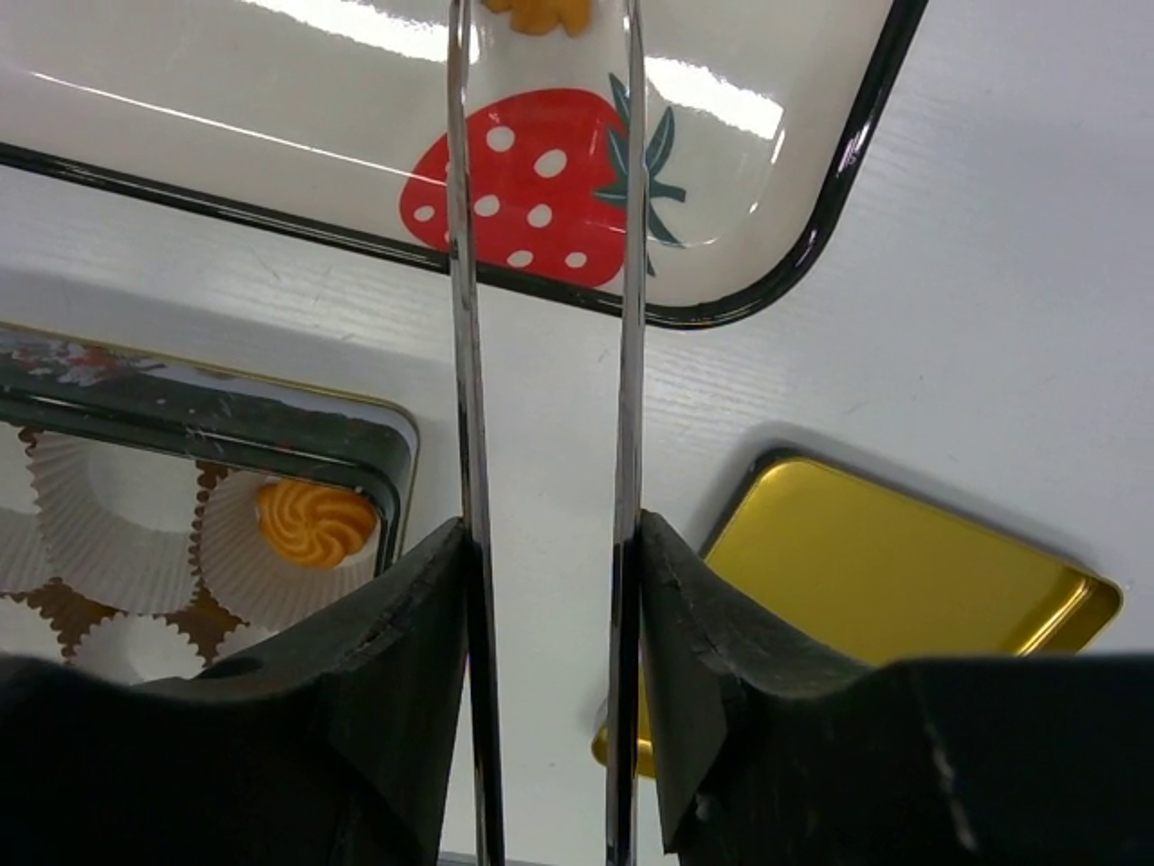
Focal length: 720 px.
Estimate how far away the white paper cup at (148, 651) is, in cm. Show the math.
Actual size ~ 4.2 cm
Opposite edges: (80, 643), (198, 657)
Apparent size = sqrt((198 - 80)**2 + (657 - 643)**2) = 119 px
Distance = focal length * actual size / apparent size = 720 * 4.2 / 119 = 25.4 cm
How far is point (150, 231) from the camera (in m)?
0.222
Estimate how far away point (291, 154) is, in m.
0.211
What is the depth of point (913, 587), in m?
0.299
